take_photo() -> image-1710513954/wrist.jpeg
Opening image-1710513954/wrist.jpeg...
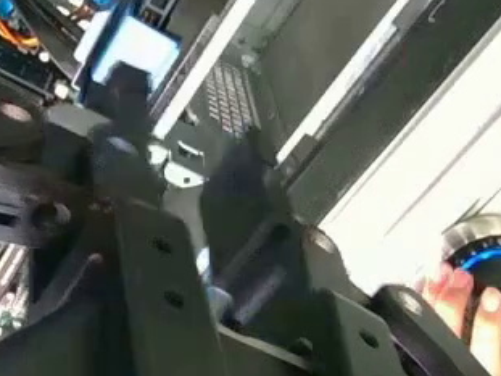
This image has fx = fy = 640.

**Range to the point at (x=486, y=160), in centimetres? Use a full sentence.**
The range from the camera to the point at (x=486, y=160) is 44.6 cm.

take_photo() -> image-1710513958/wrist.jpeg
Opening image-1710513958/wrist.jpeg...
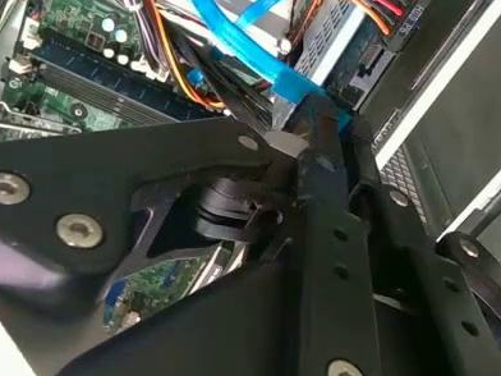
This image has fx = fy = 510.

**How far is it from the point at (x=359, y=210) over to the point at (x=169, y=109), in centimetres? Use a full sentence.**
The 3D distance between the point at (x=359, y=210) and the point at (x=169, y=109) comes to 22.1 cm.

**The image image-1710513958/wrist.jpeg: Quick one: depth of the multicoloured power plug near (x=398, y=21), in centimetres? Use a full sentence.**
The multicoloured power plug near (x=398, y=21) appears at a camera distance of 16.2 cm.

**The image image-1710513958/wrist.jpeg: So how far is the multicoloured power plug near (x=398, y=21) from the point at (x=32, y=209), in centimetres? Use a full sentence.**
The actual distance between the multicoloured power plug near (x=398, y=21) and the point at (x=32, y=209) is close to 13.3 cm.

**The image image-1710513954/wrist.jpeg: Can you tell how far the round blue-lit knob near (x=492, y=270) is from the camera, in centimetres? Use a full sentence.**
The depth of the round blue-lit knob near (x=492, y=270) is 44.6 cm.

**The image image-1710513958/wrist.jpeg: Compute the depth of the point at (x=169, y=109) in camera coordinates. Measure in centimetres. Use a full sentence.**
From the lens, the point at (x=169, y=109) is about 32.6 cm away.

